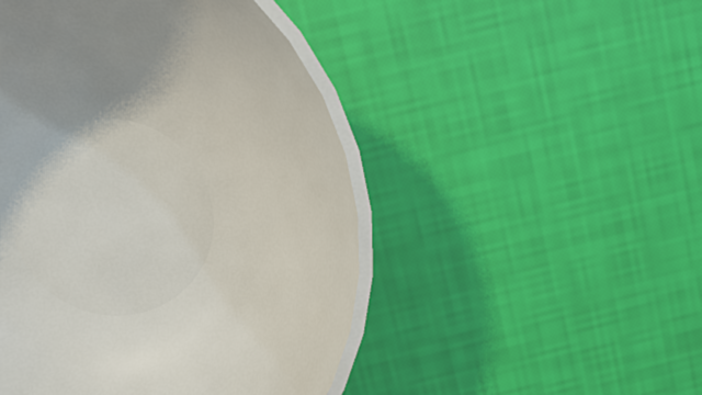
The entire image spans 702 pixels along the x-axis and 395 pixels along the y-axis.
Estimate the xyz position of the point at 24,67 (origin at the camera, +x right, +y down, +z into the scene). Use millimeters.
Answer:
(-96, -38, 144)

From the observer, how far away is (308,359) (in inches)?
4.99

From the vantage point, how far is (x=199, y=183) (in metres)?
0.158

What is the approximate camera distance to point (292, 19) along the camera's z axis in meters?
0.157

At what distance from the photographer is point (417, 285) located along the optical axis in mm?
168

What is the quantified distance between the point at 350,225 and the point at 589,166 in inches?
3.86

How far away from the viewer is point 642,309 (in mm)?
172

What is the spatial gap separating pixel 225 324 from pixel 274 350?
0.024 metres

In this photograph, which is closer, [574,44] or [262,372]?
[262,372]

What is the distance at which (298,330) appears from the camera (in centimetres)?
13.6

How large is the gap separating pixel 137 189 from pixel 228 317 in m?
0.050

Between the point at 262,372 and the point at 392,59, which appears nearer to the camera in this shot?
the point at 262,372

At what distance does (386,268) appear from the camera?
0.167m

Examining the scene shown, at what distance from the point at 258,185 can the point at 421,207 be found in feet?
0.180

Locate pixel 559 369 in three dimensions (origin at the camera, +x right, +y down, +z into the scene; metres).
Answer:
(0.074, 0.061, 0.173)

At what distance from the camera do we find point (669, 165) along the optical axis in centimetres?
16.7
